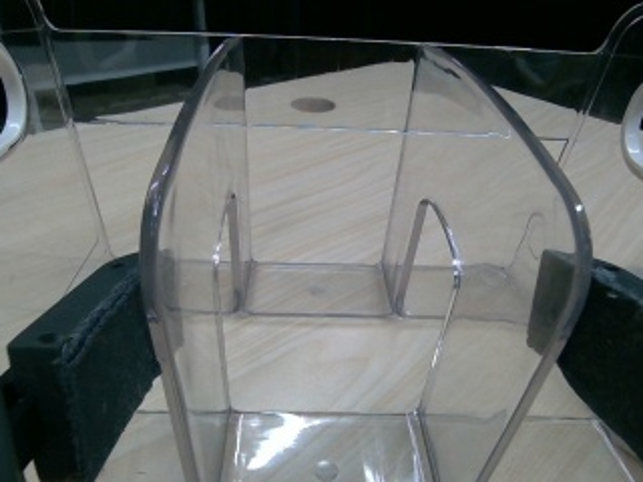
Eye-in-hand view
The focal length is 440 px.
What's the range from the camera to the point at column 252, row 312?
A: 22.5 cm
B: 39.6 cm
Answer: A
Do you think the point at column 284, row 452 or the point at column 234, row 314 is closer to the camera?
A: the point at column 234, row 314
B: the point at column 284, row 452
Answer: B
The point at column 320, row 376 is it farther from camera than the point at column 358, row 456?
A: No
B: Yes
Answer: B
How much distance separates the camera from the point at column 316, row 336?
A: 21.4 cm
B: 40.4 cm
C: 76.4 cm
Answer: A
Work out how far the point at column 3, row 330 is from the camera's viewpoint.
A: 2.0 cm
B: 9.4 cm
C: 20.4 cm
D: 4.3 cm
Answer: C
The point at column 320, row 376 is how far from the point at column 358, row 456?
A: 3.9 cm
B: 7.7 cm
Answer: A
